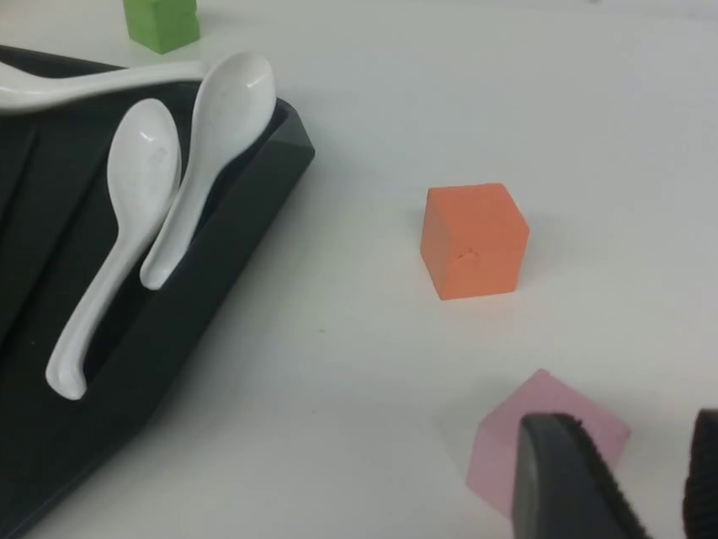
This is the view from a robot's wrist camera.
<question>For this image, is the point at (344, 278) less than 90 cm away from the camera? Write 1 for yes and 0 for no.</question>
<answer>1</answer>
<question>Estimate how far the point at (531, 392) lies from the point at (228, 338) in the physical scene. Measure in centimeters.</question>
<answer>My estimate is 13.3 cm.</answer>
<question>the depth at the point at (228, 338)? Measure in centimeters.</question>
<answer>Roughly 32.7 cm.</answer>
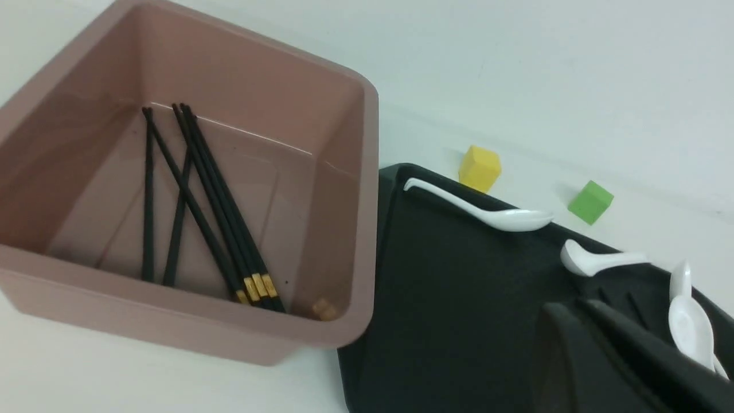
<question>For this image, is the tray near (459, 299) less than 60 cm away from the camera? Write 1 for yes and 0 for no.</question>
<answer>1</answer>
<question>Estimate how far the tray near (459, 299) lies from the point at (659, 300) in the physical scene. Measure in centimeters.</question>
<answer>My estimate is 26.0 cm.</answer>
<question>the depth at the point at (500, 145)? Measure in centimeters.</question>
<answer>Roughly 71.0 cm.</answer>
